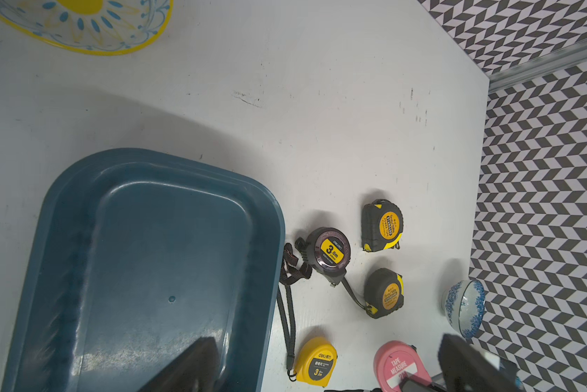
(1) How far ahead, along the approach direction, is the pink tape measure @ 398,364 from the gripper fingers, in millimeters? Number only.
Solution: 116
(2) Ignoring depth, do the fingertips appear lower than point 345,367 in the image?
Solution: no
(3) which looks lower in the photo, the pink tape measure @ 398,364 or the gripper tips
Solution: the pink tape measure @ 398,364
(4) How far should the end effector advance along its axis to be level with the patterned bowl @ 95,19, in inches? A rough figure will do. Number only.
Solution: 7
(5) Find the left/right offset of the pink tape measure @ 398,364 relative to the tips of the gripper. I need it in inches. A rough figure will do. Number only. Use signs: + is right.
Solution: 4
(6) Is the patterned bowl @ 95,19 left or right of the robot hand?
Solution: left
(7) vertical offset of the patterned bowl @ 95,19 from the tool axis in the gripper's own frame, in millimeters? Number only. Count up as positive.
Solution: 130
